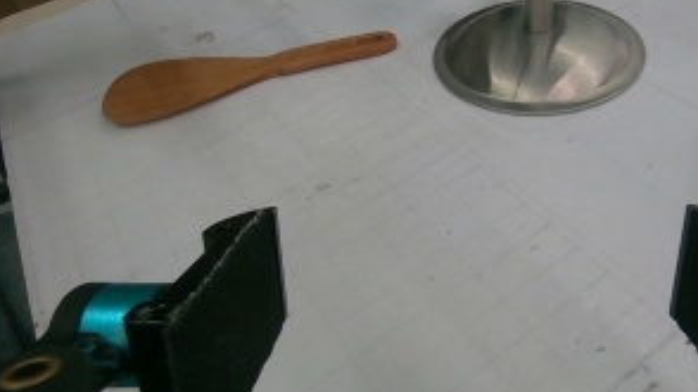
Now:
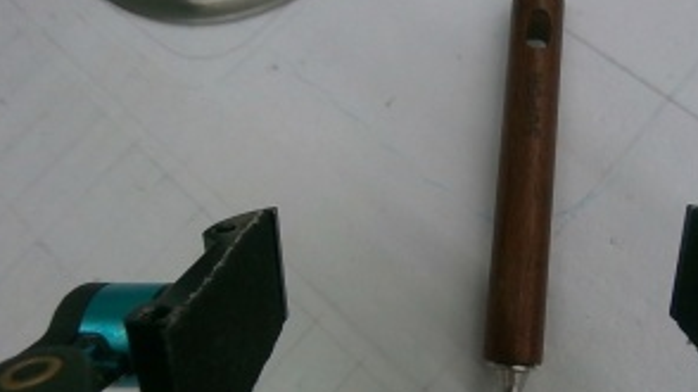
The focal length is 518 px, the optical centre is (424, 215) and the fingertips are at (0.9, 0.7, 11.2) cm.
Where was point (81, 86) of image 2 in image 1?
[441, 135]
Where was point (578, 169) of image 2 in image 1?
out of view
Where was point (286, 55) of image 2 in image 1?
[578, 136]
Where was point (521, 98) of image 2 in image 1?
out of view
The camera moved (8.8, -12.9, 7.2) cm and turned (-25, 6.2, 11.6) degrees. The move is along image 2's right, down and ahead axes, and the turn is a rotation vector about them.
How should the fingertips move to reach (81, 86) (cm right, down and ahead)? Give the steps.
Match in image 1: (441, 135)
Lens distortion: small
With the camera's turn undone = (441, 135) rotated by (25, -6.2, -11.6) degrees = (336, -127)
Parallax in x = 336 - 81 = 255 px
Pixels from centre = 336 - 424 = -88 px
Depth = (focal length × move right - pixels from centre × move ahead) / parallax = (518 × 8.8 - (-88) × 7.2) / 255 = (4558.4 - (-633.6)) / 255 = 5192 / 255 = 20.4 cm
Right of the camera = (x - centre x) × depth / focal length = (81 - 424) × 20.4 / 518 = -13.5 cm
Down from the camera = (y - centre y) × depth / focal length = (86 - 215) × 20.4 / 518 = -5.1 cm
From the fingertips = (right, down, depth) - fingertips = (-13.5, -5.1, 20.4) - (0.9, 0.7, 11.2) = (-14.4, -5.8, 9.2) cm
If I closed now, would that point be between the fingertips? no
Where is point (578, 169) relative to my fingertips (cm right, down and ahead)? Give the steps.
Match in image 1: out of view, so can't triangulate
Estimated depth ≈ 16.9 cm
Right of the camera = (x - centre x) × depth / focal length = (578 - 424) × 16.9 / 518 = 5.0 cm
Down from the camera = (y - centre y) × depth / focal length = (169 - 215) × 16.9 / 518 = -1.5 cm
From the fingertips = (right, down, depth) - fingertips = (5.0, -1.5, 16.9) - (0.9, 0.7, 11.2) = (4.1, -2.2, 5.7) cm
If I closed now, would that point be between the fingertips? no
